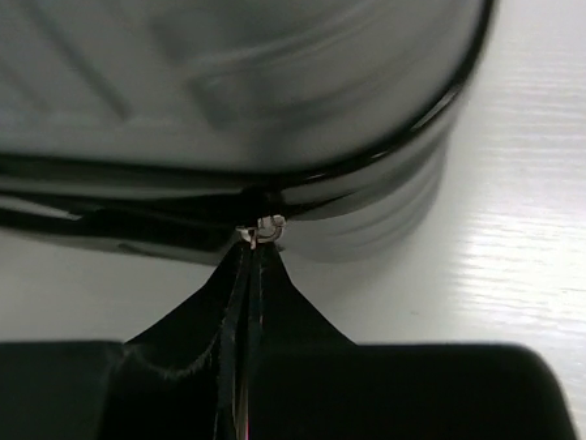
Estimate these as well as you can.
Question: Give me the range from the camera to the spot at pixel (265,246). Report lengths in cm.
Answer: Around 13.9 cm

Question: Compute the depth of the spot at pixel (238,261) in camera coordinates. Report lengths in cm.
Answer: Around 12.7 cm

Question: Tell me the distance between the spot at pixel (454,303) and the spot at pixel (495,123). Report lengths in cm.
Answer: Around 9.4 cm

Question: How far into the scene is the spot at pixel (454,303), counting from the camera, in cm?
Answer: Around 23.4 cm

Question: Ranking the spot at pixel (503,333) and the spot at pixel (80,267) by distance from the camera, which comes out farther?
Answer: The spot at pixel (80,267)

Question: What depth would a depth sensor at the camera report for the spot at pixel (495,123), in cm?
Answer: Around 25.9 cm

